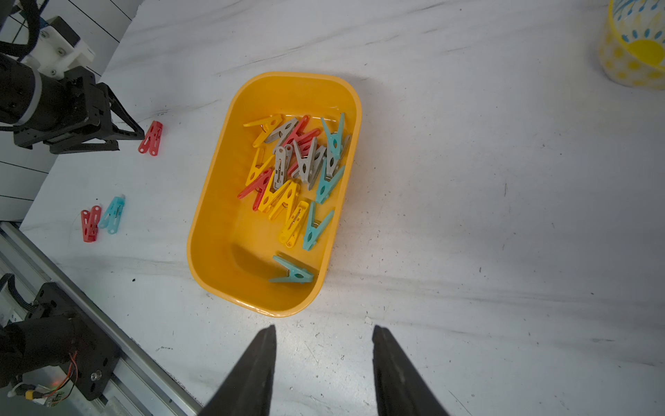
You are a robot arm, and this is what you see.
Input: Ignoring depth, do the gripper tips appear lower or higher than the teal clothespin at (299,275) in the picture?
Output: Lower
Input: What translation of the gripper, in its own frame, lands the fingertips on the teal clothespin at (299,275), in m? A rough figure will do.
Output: Left by 0.03 metres / down by 0.11 metres / forward by 0.16 metres
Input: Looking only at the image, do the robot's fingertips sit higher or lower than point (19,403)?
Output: Higher
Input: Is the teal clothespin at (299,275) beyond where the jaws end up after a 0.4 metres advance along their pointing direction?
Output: No
